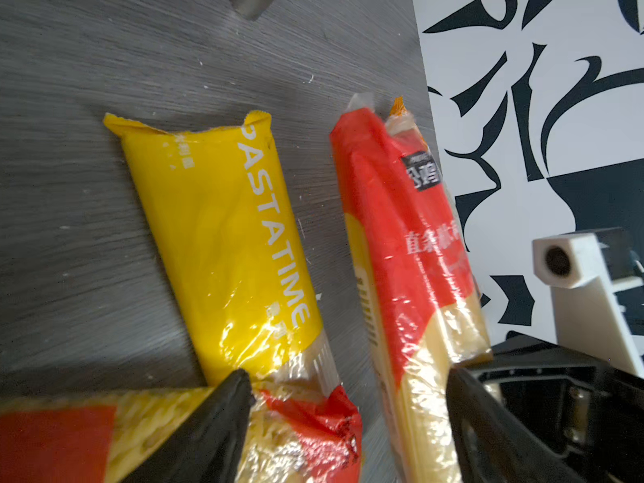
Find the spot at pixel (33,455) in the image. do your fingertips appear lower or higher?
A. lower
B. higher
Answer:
B
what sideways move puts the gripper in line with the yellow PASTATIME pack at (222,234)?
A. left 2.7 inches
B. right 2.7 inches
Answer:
A
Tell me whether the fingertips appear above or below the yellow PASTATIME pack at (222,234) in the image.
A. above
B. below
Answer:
B
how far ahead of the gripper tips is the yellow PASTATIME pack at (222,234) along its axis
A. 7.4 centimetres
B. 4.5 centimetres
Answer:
A
